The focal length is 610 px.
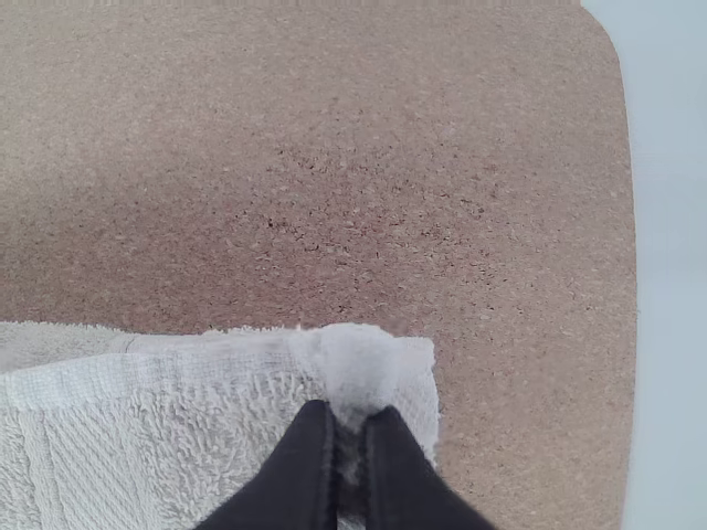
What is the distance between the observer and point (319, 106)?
0.686ft

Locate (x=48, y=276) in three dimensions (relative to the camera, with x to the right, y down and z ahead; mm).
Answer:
(-110, -1, 187)

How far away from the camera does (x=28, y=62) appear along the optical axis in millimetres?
209

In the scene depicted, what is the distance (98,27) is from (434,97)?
0.145m

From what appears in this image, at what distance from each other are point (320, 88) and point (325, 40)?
0.024 meters

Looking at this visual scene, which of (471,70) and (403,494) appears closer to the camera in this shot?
(403,494)

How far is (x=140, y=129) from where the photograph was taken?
7.98 inches

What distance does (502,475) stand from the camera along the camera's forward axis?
18.1 centimetres

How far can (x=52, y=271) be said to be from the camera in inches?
7.39

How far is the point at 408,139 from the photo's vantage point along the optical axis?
208 mm

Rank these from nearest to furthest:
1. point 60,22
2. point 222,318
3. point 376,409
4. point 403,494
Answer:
1. point 403,494
2. point 376,409
3. point 222,318
4. point 60,22

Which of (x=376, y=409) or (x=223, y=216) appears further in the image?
(x=223, y=216)

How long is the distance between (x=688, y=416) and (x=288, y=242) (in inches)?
6.24

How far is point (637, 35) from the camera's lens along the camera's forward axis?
0.776ft

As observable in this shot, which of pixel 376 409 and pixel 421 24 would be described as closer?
pixel 376 409

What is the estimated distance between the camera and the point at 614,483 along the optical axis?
18.2 centimetres

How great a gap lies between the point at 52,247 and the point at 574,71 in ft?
0.701

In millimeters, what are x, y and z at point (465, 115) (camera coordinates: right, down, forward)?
(38, -60, 213)

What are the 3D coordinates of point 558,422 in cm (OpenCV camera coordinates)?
(6.5, 4.7, 18.7)

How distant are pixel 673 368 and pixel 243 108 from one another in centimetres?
18.3

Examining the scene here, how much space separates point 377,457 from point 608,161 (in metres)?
0.183

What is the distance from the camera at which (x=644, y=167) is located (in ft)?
0.707

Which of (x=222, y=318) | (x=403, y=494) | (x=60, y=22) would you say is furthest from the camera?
(x=60, y=22)
